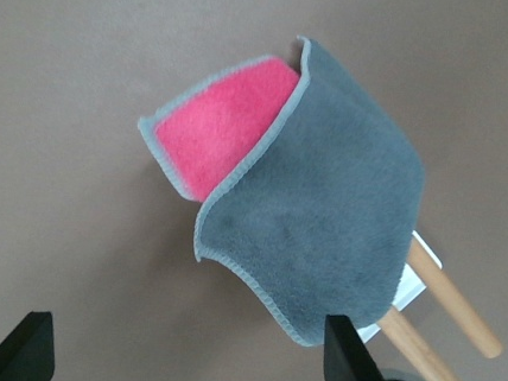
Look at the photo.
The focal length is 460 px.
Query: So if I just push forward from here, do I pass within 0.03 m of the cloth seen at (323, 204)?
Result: Nope.
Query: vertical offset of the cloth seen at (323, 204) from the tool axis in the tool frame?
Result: 0.027 m up.
